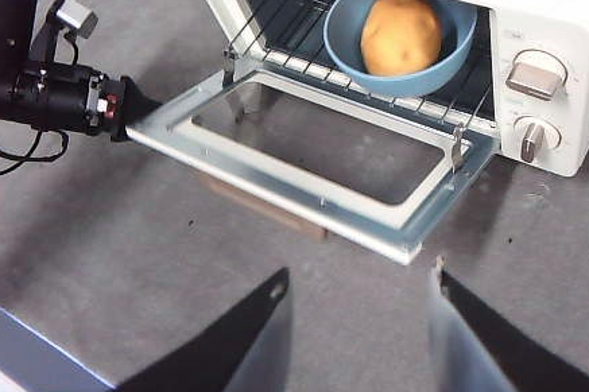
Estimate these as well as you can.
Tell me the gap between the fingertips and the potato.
roughly 36.1 centimetres
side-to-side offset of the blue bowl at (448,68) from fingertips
6.6 centimetres right
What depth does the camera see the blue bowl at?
roughly 45.5 centimetres
